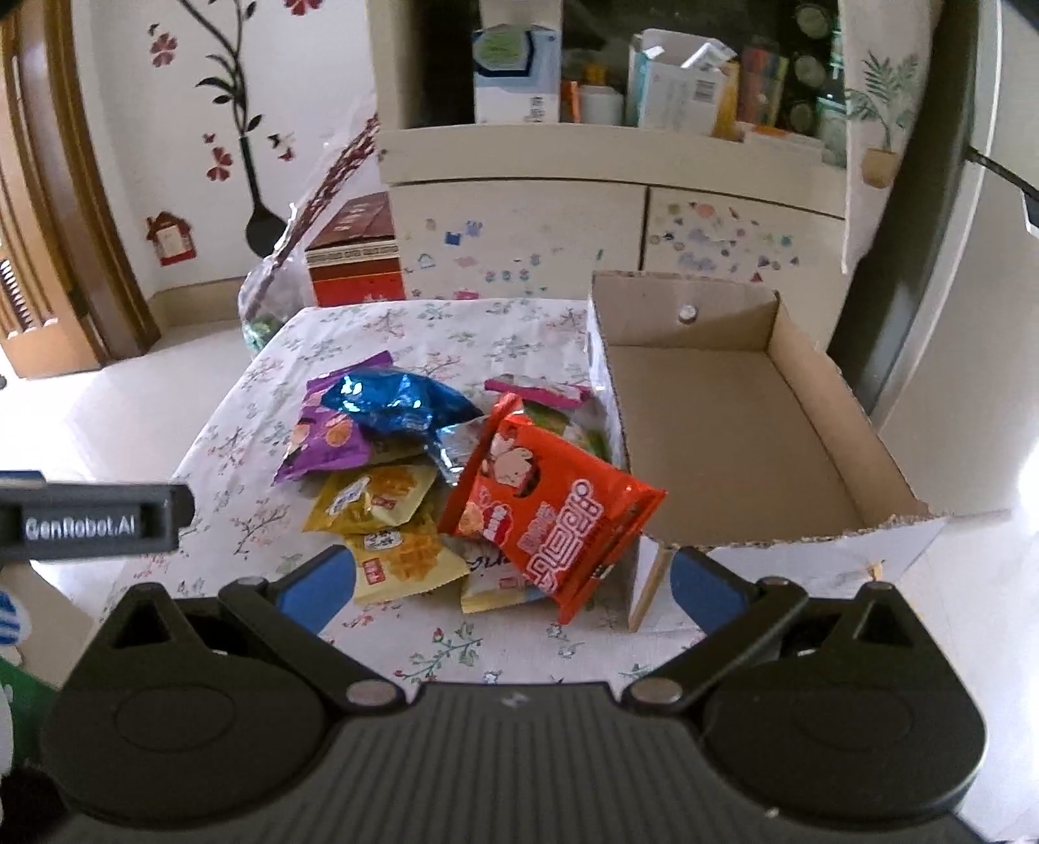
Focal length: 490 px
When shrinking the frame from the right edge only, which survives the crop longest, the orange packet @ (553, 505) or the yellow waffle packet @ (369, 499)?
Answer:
The yellow waffle packet
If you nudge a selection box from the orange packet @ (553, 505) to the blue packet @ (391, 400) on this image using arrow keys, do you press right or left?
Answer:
Left
